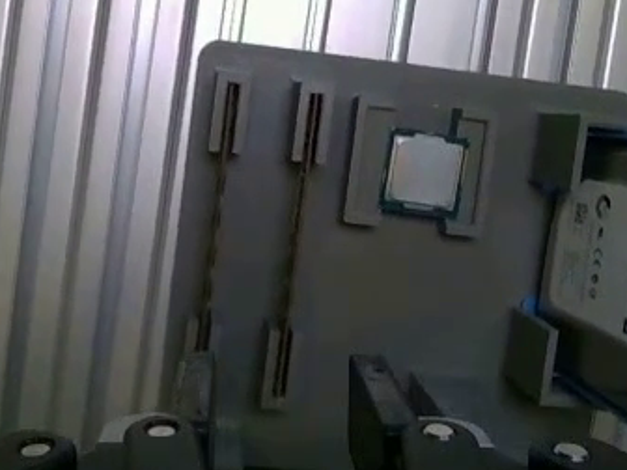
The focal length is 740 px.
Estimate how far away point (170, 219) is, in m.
0.342
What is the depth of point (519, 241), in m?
0.343
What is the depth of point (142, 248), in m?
0.343
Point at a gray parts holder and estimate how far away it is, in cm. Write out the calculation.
Location: (306, 273)
Edge pixels: (178, 250), (534, 293)
Apparent size = √((534 - 178)² + (293 - 250)²) = 359 px
True size ≈ 16.8 cm
Depth = focal length × true size / apparent size = 740 × 16.8 / 359 = 34.6 cm
